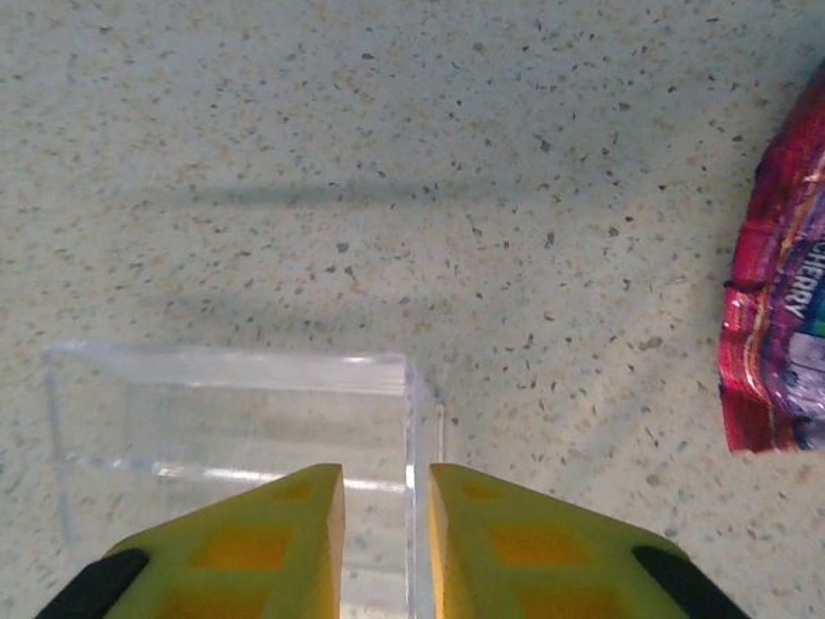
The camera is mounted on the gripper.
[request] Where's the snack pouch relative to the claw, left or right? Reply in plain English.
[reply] Right, judging by the image.
